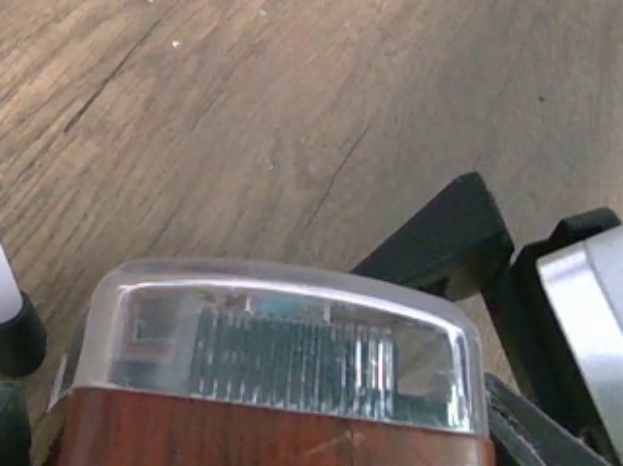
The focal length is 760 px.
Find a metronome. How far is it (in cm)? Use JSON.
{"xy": [270, 420], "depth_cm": 7.2}
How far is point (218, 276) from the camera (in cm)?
7.8
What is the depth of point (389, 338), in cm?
7.6
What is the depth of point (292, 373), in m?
0.074
